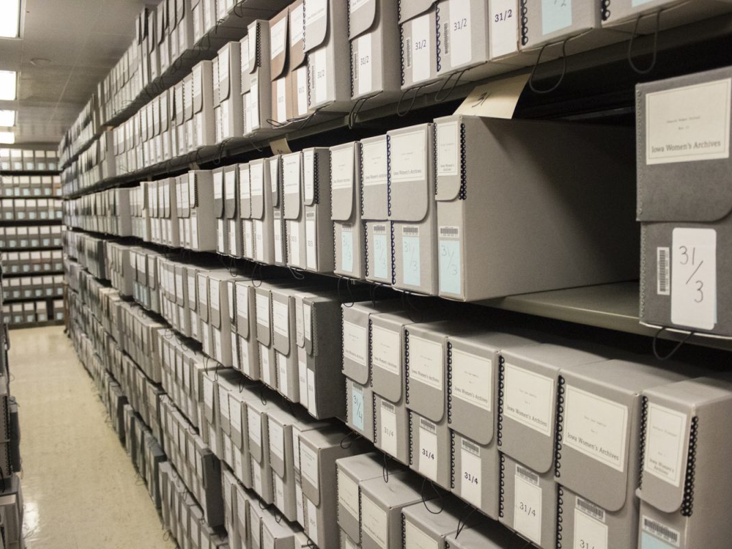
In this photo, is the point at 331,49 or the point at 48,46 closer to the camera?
the point at 331,49

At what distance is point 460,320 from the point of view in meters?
1.25

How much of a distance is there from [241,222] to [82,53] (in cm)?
332

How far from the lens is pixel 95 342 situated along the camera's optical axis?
5503mm

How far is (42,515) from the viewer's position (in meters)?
3.29

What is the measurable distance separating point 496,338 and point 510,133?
353 millimetres

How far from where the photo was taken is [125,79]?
3.73 metres

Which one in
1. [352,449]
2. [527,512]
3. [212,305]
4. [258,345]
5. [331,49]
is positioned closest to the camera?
[527,512]

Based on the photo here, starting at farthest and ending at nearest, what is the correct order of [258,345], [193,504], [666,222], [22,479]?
[22,479], [193,504], [258,345], [666,222]

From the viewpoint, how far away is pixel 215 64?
7.13ft

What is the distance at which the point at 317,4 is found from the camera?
136 centimetres

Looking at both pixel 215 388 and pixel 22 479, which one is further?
pixel 22 479

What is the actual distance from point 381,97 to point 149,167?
236 centimetres

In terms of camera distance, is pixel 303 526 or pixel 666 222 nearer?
pixel 666 222

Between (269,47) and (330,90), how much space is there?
476 millimetres

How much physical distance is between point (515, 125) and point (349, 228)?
18.7 inches

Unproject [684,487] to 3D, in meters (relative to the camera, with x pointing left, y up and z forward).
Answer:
(-0.36, -0.24, 0.68)

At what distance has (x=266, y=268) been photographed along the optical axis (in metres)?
2.35

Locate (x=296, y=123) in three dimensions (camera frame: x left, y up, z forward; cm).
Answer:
(18, 40, 166)

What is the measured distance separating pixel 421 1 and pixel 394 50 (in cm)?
13

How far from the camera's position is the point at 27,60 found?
469 cm

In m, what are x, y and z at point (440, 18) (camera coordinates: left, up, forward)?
(-0.13, 0.43, 1.04)

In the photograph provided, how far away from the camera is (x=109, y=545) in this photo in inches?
117
